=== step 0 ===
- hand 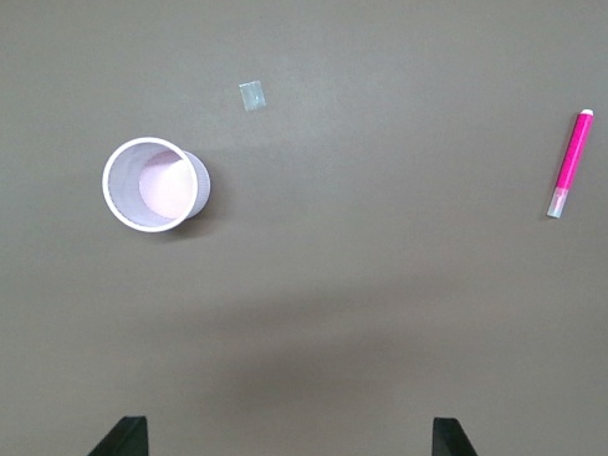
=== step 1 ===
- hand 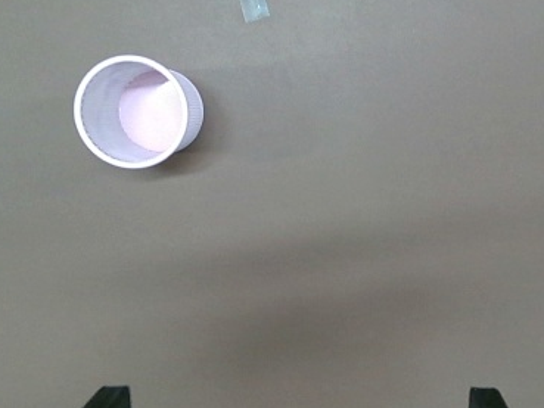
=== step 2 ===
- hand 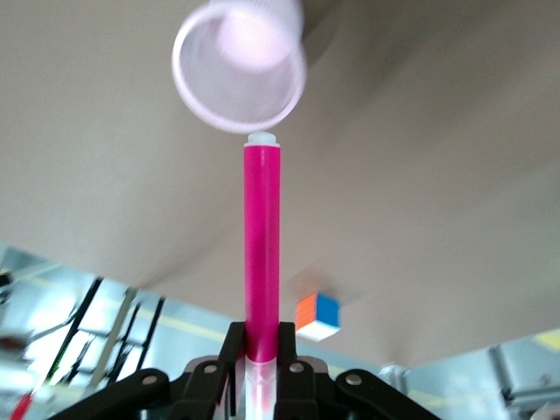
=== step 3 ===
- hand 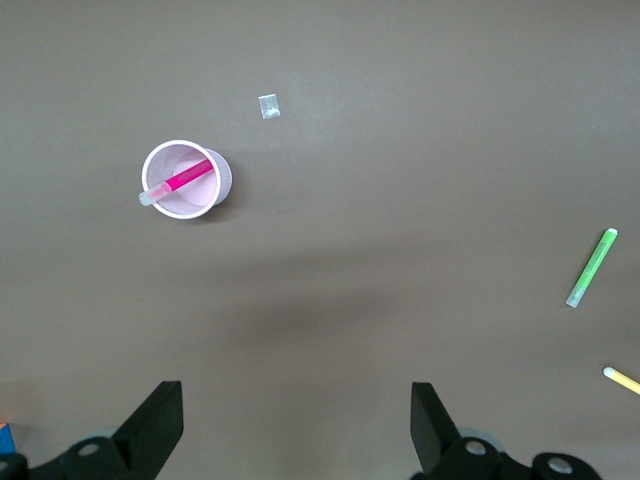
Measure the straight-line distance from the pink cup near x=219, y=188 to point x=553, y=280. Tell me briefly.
About 20.2 inches apart.
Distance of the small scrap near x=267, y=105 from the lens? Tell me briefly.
Maybe 20.5 inches.
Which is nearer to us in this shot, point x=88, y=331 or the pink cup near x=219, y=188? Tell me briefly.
Going with the pink cup near x=219, y=188.
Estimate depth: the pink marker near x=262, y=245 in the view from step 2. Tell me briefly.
Depth: 5.3 inches.
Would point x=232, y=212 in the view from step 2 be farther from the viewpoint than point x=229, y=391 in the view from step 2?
yes
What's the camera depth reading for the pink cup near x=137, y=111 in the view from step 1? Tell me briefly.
That's 21.7 inches.
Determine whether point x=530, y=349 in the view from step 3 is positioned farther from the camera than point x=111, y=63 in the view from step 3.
yes
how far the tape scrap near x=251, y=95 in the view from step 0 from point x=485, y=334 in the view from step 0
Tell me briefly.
Roughly 15.8 inches in a straight line.
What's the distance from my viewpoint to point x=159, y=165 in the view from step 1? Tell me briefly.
22.4 inches.
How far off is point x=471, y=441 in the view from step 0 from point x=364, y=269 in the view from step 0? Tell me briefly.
Roughly 10.5 inches in a straight line.
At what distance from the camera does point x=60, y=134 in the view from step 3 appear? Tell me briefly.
I'd say 20.2 inches.
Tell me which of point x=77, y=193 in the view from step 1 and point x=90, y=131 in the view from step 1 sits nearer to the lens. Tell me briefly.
The closer one is point x=90, y=131 in the view from step 1.
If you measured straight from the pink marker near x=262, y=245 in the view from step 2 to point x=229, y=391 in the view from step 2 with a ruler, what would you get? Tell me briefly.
Close to 2.2 inches.
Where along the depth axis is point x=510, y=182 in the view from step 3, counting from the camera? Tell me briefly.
I'd estimate 22.1 inches.
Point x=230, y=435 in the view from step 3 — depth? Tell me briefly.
Roughly 24.3 inches from the viewpoint.
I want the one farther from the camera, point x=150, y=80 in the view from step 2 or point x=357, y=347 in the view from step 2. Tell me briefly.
My answer is point x=357, y=347 in the view from step 2.
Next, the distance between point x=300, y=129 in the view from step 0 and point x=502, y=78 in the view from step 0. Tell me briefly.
Roughly 9.6 inches in a straight line.
